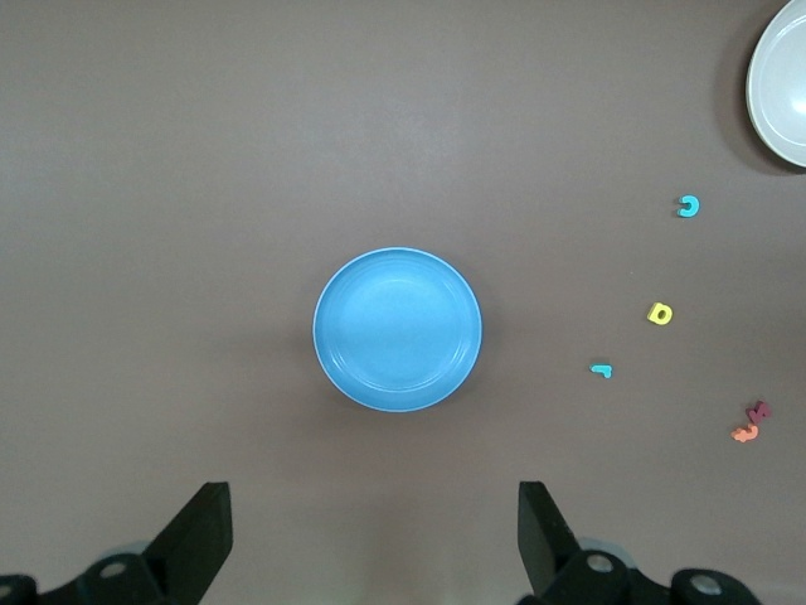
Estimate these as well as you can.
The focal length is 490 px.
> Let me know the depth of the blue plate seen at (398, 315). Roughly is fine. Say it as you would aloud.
twenty-three inches
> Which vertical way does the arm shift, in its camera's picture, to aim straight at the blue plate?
up
